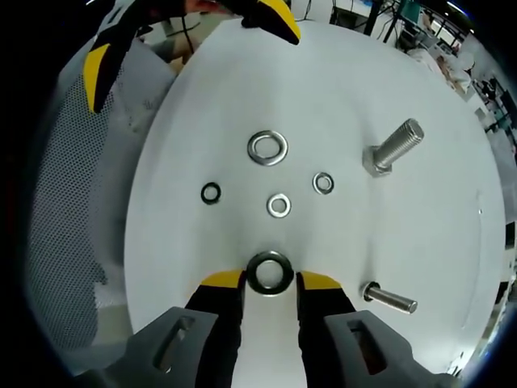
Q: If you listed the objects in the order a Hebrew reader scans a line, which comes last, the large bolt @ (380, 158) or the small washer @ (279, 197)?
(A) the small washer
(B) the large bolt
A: (A)
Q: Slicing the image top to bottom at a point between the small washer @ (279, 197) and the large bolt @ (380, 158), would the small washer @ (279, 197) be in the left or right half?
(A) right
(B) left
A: (B)
